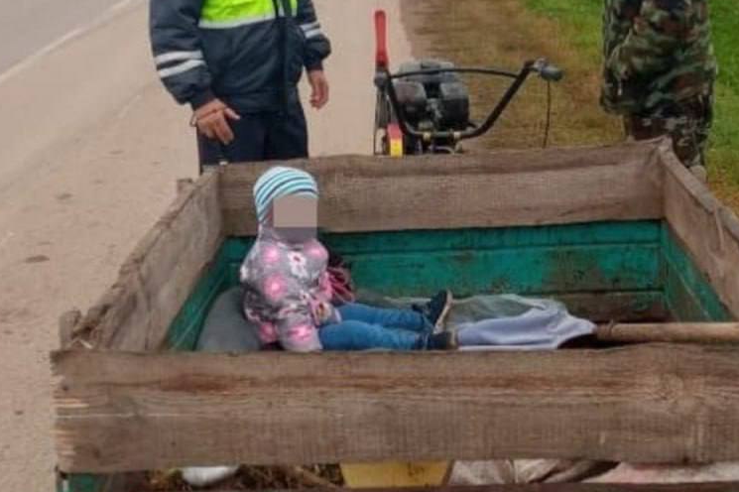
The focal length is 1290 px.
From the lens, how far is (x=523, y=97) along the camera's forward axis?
31.3ft

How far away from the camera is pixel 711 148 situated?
24.6ft

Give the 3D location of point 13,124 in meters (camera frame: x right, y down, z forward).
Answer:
(-2.69, -0.93, 9.93)

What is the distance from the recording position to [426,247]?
4341mm

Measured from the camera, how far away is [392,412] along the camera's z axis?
2389 mm

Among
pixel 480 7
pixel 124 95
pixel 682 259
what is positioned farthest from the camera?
pixel 480 7

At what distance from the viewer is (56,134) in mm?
9507

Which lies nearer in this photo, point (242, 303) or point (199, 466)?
point (199, 466)

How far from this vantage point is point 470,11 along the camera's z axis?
48.7 ft

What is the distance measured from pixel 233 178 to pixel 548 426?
2.06 m

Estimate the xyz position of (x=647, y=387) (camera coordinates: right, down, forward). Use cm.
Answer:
(51, 26, 232)

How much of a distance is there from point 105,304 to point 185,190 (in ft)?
3.65

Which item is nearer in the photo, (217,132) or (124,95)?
(217,132)

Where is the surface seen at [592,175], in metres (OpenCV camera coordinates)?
(0.73, -0.23, 4.17)

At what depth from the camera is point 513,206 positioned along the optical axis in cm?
424

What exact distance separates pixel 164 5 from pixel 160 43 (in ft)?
0.42

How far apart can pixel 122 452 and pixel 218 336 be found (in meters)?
1.32

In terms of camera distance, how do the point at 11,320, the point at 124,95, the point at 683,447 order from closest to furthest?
1. the point at 683,447
2. the point at 11,320
3. the point at 124,95

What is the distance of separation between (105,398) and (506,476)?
2.69 ft

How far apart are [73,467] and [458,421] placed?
27.9 inches

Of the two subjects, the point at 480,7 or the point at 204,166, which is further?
the point at 480,7

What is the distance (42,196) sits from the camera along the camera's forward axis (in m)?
7.66

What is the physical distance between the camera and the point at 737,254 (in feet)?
10.3
